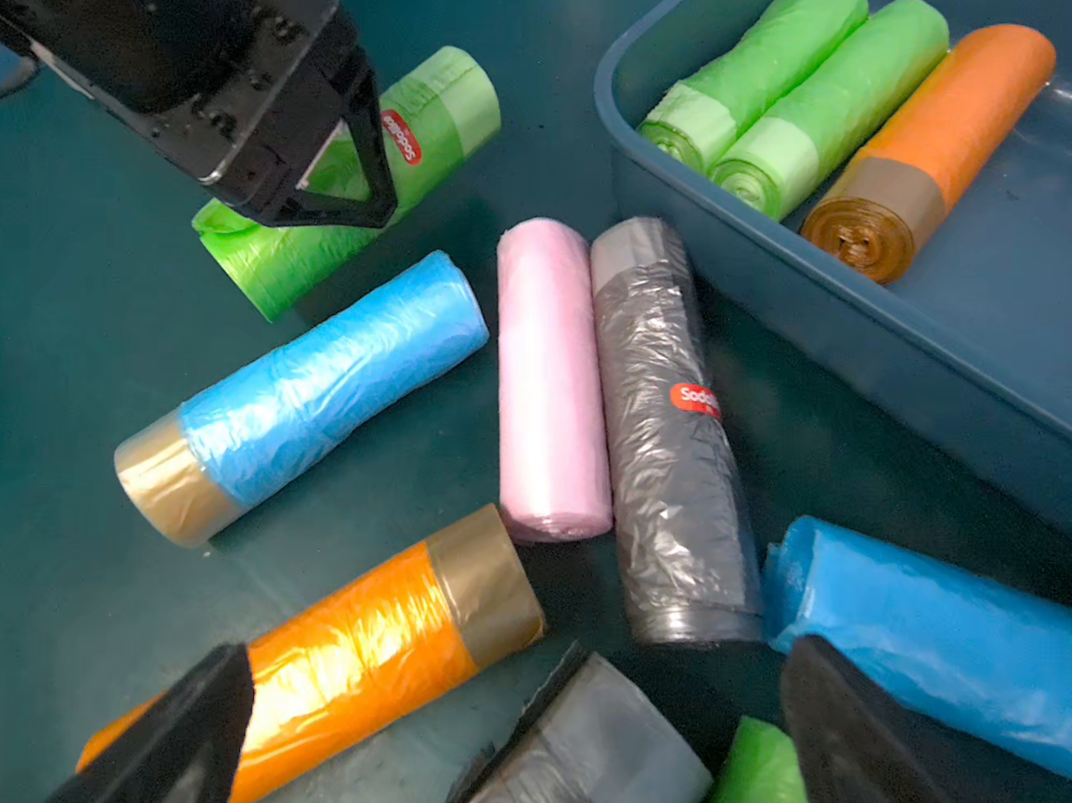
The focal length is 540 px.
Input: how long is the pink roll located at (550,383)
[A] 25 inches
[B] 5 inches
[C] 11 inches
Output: B
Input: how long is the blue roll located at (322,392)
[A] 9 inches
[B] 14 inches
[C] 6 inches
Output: C
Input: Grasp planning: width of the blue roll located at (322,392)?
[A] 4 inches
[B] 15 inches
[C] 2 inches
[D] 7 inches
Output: C
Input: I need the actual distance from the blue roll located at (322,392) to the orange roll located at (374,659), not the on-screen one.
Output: 4 inches
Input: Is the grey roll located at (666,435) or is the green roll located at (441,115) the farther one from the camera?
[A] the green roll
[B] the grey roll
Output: A
